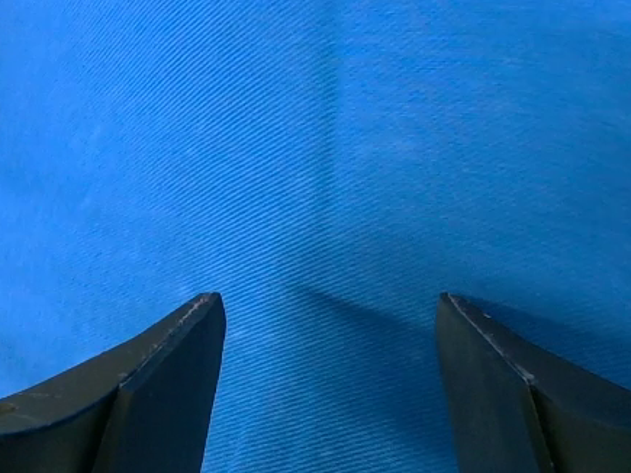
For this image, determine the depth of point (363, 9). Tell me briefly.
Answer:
It's 0.146 meters away.
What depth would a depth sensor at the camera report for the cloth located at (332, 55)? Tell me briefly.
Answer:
I'd estimate 0.153 meters.
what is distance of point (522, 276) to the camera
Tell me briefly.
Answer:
0.138 meters or so.
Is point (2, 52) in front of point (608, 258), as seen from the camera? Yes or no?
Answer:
no
